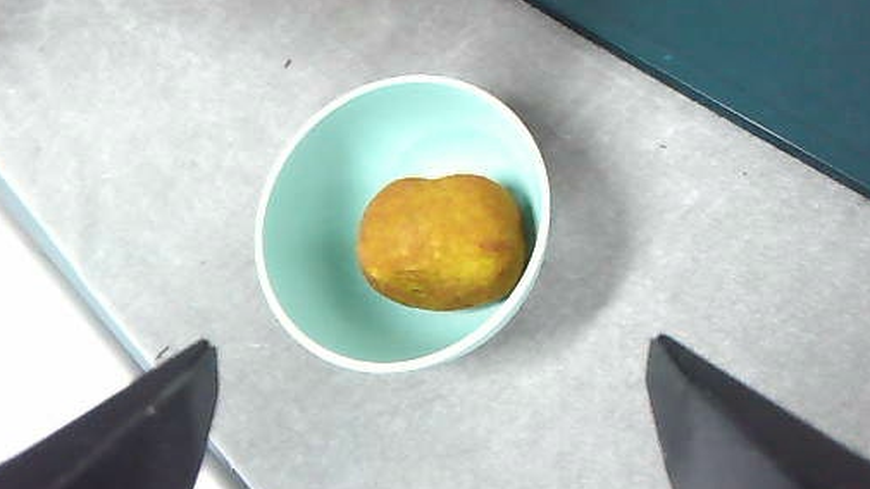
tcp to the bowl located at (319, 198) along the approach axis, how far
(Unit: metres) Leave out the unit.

0.212

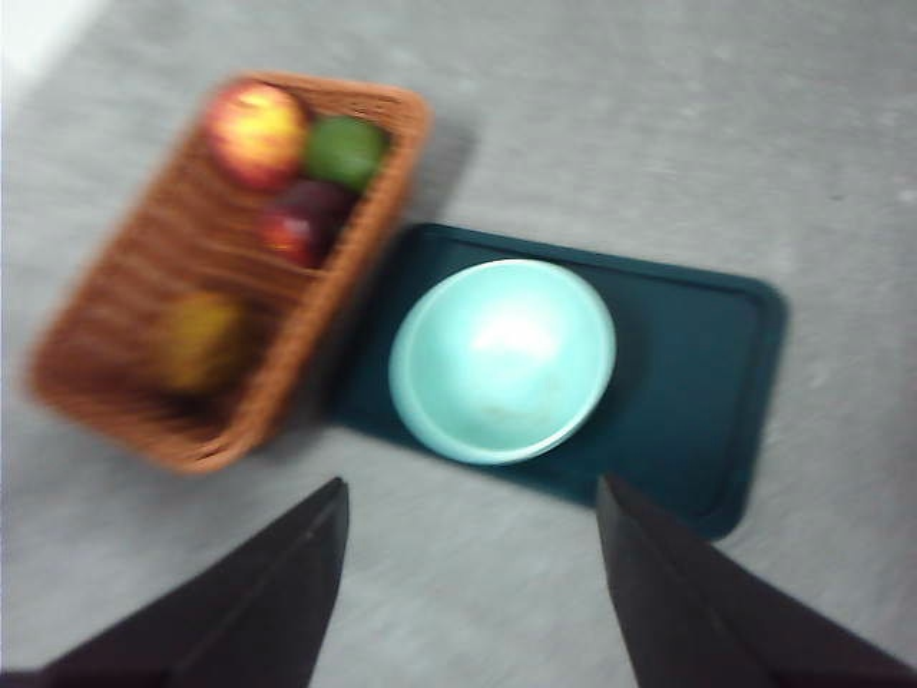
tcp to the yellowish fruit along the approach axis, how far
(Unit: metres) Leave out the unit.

0.282

